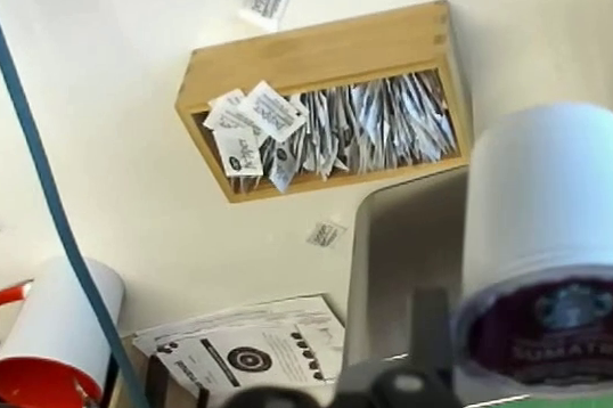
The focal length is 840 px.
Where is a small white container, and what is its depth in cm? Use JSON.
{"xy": [581, 313], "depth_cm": 15.3}
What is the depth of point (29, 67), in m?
0.58
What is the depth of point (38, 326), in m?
0.67
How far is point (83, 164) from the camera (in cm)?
64.6
